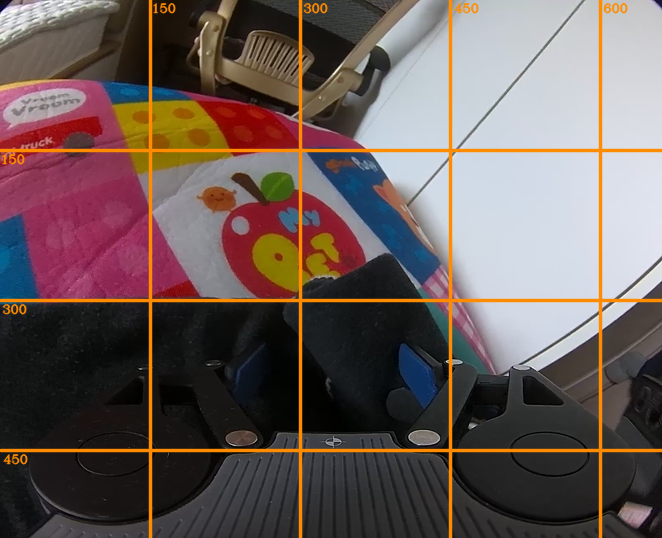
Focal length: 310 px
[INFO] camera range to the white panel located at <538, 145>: 35.6 cm
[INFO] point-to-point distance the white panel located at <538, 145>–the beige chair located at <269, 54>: 69.2 cm
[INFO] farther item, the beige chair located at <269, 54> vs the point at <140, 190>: The beige chair located at <269, 54>
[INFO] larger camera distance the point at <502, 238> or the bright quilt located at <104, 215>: The point at <502, 238>
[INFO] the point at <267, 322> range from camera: 15.3 cm
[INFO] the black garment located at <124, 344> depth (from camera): 12.4 cm
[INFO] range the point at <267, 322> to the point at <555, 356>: 33.5 cm
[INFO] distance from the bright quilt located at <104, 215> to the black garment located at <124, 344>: 9.8 cm
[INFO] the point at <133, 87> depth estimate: 23.5 cm
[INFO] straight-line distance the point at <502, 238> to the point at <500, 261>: 3.4 cm
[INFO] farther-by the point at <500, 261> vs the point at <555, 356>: 10.6 cm
